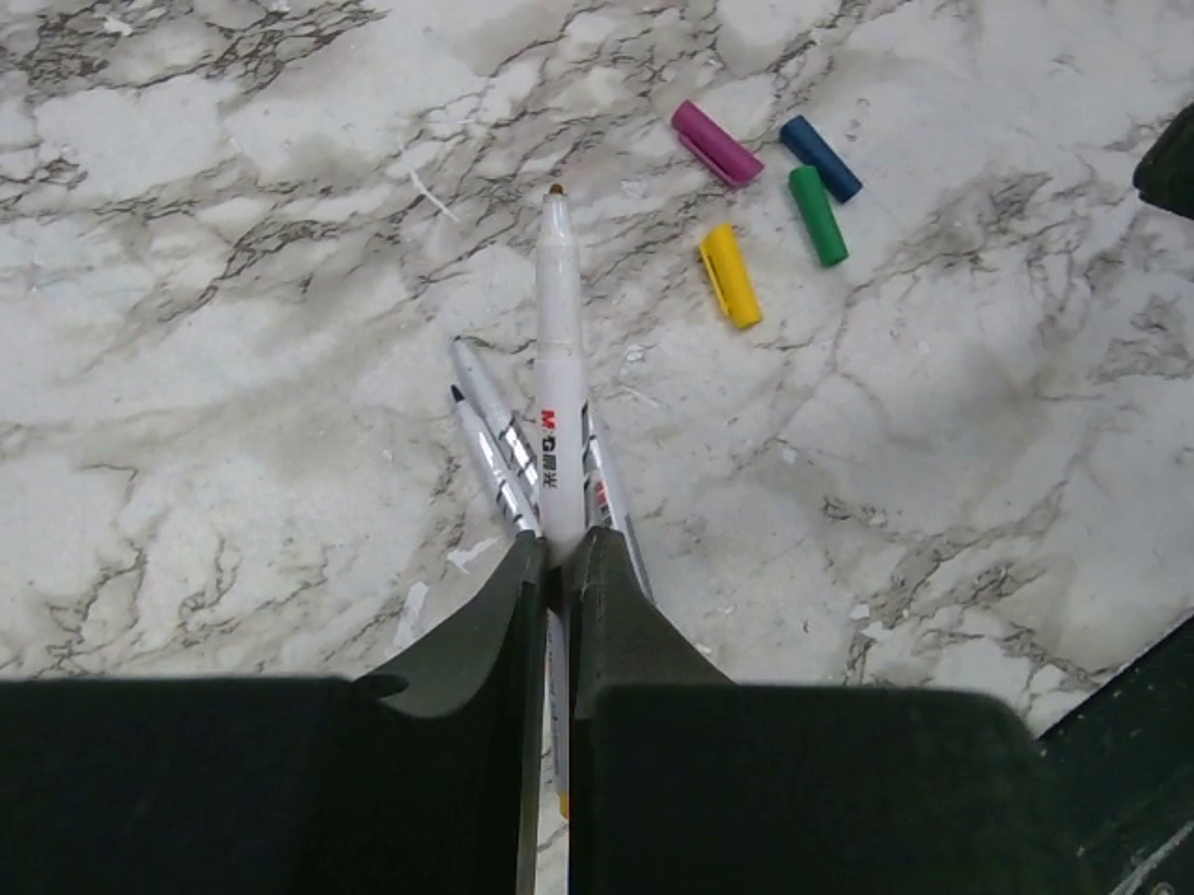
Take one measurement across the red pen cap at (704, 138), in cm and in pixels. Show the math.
True size ≈ 4.1 cm
Opposite edges: (674, 112), (750, 178)
Apparent size = sqrt((750 - 674)^2 + (178 - 112)^2) = 101 px
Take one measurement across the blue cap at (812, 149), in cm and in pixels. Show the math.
True size ≈ 4.0 cm
Opposite edges: (787, 122), (853, 193)
Apparent size = sqrt((853 - 787)^2 + (193 - 122)^2) = 97 px
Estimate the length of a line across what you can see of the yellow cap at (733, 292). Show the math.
True size ≈ 3.9 cm
Opposite edges: (712, 231), (746, 326)
Apparent size = sqrt((746 - 712)^2 + (326 - 231)^2) = 101 px
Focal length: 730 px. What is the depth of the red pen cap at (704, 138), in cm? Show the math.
Distance from the camera = focal length * true size / apparent size = 730 * 4.1 / 101 = 29.6 cm
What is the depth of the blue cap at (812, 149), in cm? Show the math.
Distance from the camera = focal length * true size / apparent size = 730 * 4.0 / 97 = 30.1 cm
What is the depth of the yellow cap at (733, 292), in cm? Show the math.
Distance from the camera = focal length * true size / apparent size = 730 * 3.9 / 101 = 28.2 cm
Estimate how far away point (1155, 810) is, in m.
0.301
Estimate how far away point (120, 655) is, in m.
0.225
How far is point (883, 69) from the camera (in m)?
0.331
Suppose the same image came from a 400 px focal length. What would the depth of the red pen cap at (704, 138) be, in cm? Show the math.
Distance from the camera = focal length * true size / apparent size = 400 * 4.1 / 101 = 16.2 cm
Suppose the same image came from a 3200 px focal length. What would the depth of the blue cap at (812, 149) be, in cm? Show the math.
Distance from the camera = focal length * true size / apparent size = 3200 * 4.0 / 97 = 132.0 cm
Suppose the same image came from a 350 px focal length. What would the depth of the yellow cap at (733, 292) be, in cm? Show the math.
Distance from the camera = focal length * true size / apparent size = 350 * 3.9 / 101 = 13.5 cm
